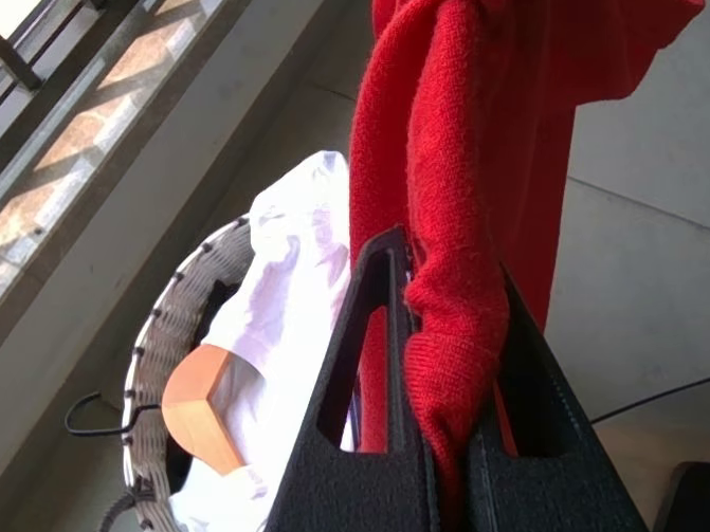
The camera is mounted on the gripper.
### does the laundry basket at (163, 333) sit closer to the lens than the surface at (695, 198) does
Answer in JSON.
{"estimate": true}

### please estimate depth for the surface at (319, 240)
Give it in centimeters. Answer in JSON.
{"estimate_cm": 62.5}

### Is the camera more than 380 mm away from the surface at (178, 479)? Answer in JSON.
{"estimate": true}

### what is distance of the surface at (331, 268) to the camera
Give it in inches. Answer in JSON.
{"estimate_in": 24.3}

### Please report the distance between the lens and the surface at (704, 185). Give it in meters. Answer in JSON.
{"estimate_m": 0.999}

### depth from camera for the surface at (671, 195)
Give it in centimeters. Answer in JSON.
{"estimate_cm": 100.6}

